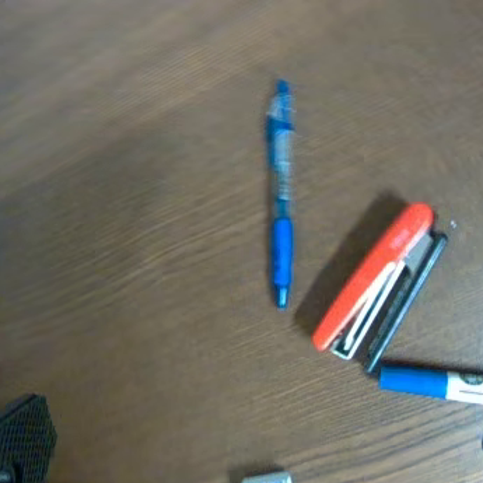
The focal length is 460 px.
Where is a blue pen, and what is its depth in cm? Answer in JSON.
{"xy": [279, 128], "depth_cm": 28.7}
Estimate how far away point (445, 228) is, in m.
0.28
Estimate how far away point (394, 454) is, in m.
0.28
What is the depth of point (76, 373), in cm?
31.4
